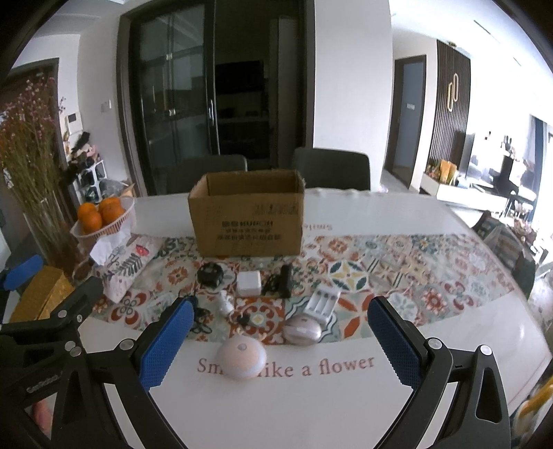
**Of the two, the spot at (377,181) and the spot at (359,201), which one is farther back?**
The spot at (377,181).

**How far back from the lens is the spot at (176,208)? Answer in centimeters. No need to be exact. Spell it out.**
Sixty-eight centimetres.

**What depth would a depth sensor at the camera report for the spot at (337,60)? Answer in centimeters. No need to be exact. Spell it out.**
One hundred six centimetres.

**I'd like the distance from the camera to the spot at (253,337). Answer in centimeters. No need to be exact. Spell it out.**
Thirty-two centimetres.

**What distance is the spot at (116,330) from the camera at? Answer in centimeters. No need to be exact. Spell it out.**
Thirty centimetres.

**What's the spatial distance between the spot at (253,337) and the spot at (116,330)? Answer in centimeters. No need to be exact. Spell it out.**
Twenty-eight centimetres.

